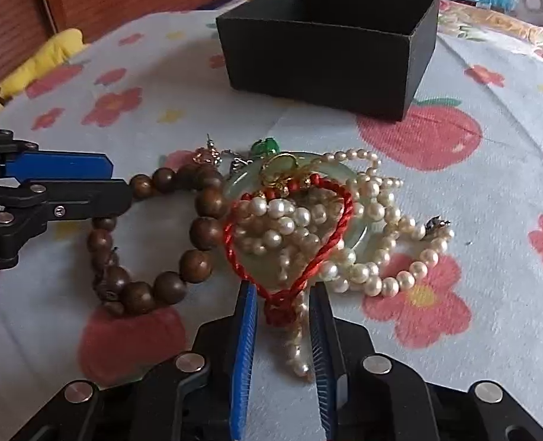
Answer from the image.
Q1. Does the camera see the spot at pixel (463, 304) at a greater distance than the spot at pixel (405, 406)? Write 1 for yes and 0 for no.
A1. 1

Q2. What's the straight distance from the spot at pixel (463, 304) over to the spot at pixel (405, 406)? Roughly is fine.
A2. 8 centimetres

Q3. i need the depth for the spot at pixel (92, 10)
Roughly is fine.
A3. 80 centimetres

